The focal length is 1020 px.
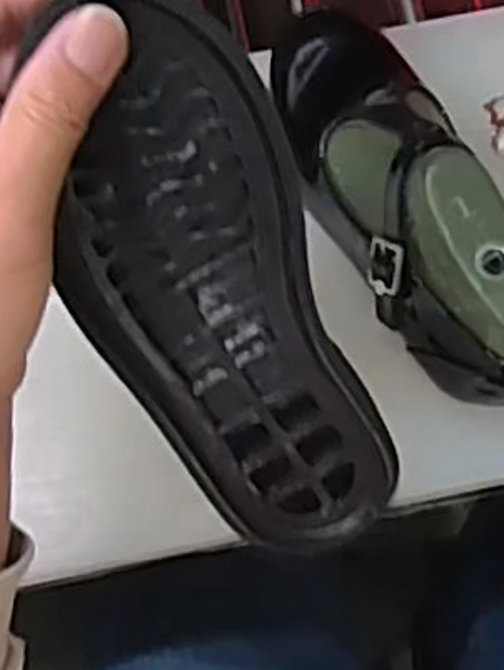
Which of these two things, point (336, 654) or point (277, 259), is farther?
point (336, 654)

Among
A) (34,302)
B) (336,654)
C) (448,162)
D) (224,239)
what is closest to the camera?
(34,302)

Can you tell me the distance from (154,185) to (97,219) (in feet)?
0.074

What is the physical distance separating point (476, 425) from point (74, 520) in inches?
7.39

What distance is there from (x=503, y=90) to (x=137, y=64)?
241mm

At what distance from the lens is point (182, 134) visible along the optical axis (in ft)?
1.081

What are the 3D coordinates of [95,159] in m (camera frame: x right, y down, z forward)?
(-0.050, -0.057, 0.334)

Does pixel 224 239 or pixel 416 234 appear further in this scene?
pixel 416 234

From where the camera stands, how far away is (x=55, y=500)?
0.471m

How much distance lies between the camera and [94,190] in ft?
1.107

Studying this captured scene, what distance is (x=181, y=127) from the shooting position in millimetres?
328

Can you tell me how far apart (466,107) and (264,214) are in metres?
0.201

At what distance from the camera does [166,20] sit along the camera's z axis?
1.028 ft

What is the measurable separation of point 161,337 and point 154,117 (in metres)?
0.077

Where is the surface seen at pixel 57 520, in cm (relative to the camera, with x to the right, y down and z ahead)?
(-8.6, 8.2, 46.9)

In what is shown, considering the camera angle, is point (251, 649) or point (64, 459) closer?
point (64, 459)

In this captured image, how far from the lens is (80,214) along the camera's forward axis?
0.340m

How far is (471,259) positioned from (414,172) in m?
0.045

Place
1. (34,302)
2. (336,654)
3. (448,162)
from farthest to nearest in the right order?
1. (336,654)
2. (448,162)
3. (34,302)

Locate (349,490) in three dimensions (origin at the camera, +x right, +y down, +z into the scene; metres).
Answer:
(0.038, 0.061, 0.400)

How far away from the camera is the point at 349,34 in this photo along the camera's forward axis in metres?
0.487

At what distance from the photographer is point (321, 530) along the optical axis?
0.398 metres

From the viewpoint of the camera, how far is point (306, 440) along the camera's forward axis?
38.5 centimetres
